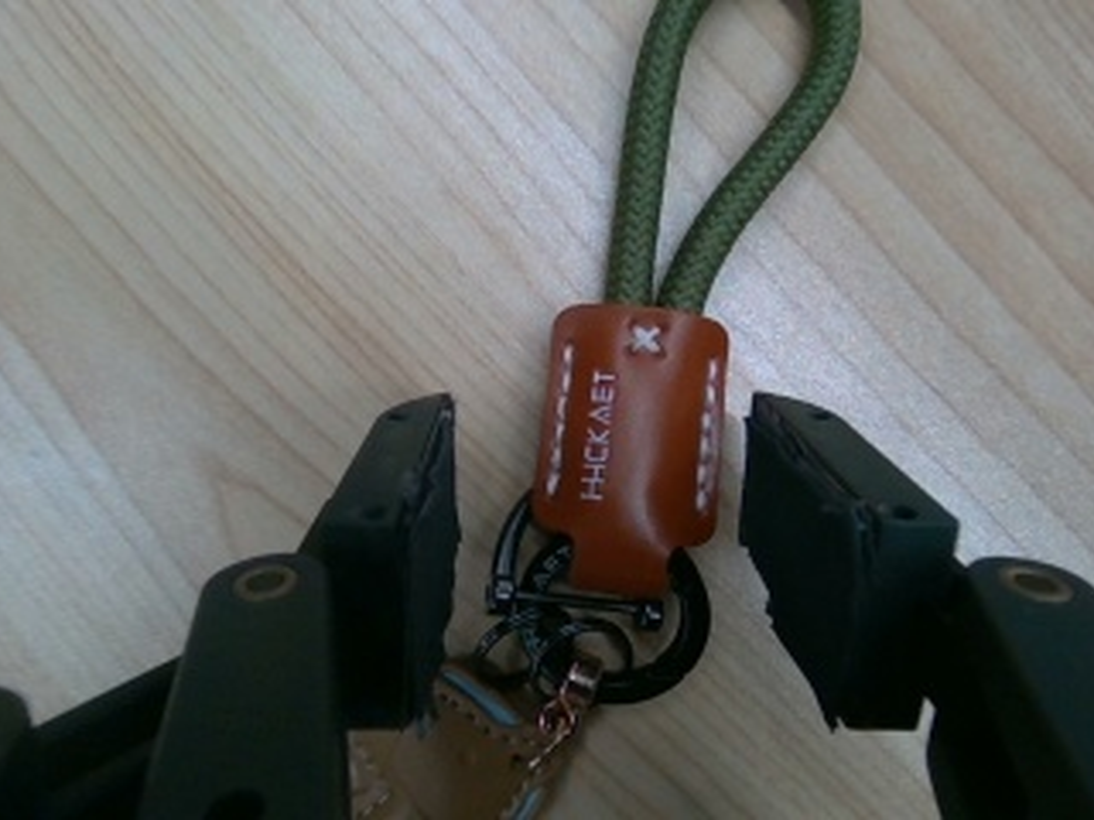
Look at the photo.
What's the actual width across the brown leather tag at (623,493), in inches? 1.0 inches, roughly.
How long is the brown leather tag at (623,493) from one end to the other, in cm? Approximately 3.9 centimetres.
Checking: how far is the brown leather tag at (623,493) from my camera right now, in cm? 10.0 centimetres or so.
